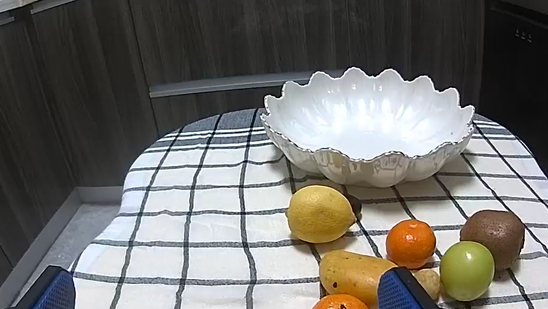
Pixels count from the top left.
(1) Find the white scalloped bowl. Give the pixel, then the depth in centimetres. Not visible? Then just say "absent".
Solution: column 369, row 123, 53.5 cm
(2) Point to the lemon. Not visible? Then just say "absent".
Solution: column 319, row 214
